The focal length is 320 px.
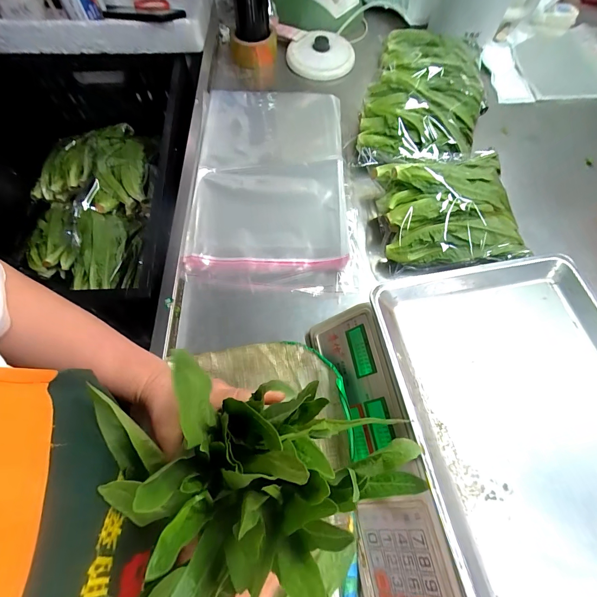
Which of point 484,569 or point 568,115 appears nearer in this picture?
point 484,569

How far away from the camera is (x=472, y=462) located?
0.30 m

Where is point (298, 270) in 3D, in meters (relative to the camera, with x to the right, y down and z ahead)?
(0.000, -0.042, 0.491)

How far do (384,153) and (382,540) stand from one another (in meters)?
0.53

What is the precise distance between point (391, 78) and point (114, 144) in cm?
60.3

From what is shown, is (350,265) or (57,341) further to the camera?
(350,265)

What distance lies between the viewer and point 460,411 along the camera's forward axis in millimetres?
317

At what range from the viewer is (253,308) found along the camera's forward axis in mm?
462

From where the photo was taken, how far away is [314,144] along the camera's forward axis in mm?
652

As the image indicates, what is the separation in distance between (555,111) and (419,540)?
774 mm

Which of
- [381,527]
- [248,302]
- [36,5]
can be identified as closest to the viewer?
[381,527]

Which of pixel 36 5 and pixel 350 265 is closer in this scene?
pixel 350 265

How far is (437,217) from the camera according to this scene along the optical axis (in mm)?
465

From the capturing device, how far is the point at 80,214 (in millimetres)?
624

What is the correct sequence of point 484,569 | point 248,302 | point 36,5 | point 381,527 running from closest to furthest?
point 484,569, point 381,527, point 248,302, point 36,5

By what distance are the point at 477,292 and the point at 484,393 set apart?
0.11m

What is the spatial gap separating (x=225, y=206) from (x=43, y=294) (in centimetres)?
29.1

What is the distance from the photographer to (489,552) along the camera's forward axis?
269 millimetres

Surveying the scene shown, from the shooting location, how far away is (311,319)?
460 millimetres

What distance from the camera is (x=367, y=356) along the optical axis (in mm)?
374

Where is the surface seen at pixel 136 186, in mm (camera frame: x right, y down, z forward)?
(-328, -227, 660)

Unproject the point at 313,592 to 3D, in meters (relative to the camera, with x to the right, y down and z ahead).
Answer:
(0.008, 0.160, 0.177)

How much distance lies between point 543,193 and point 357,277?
0.39 metres
